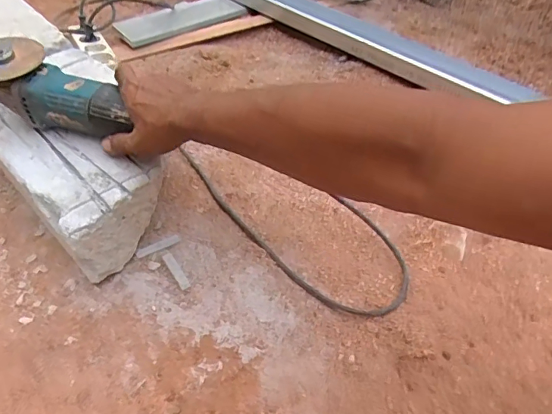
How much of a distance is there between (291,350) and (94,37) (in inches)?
27.56

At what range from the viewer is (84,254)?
51.7cm

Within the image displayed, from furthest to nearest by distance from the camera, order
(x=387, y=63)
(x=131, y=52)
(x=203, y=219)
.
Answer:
(x=131, y=52) > (x=387, y=63) > (x=203, y=219)

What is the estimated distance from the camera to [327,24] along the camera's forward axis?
2.999 feet

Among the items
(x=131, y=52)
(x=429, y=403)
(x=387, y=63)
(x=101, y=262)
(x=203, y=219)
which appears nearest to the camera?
(x=429, y=403)

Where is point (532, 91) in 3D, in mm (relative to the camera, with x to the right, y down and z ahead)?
(447, -201, 825)

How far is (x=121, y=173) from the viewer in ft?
1.79

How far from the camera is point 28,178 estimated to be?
549mm

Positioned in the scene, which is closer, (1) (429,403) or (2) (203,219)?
(1) (429,403)

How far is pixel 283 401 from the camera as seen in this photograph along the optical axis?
473 millimetres

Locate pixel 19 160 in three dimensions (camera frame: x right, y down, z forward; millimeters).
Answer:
(-307, -56, 569)

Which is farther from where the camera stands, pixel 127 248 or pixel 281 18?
pixel 281 18

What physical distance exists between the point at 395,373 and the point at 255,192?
30.9cm

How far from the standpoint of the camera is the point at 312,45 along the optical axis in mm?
955

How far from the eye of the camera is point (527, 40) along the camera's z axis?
0.98 m

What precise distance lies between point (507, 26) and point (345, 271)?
74.3cm

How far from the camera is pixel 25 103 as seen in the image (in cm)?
55.2

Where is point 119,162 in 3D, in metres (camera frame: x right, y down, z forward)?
(-0.183, -0.052, 0.556)

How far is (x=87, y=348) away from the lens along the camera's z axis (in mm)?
519

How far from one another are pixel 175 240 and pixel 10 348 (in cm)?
21.7

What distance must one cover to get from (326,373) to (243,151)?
25.3 cm

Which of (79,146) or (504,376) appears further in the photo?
(79,146)

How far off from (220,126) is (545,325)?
0.44 m
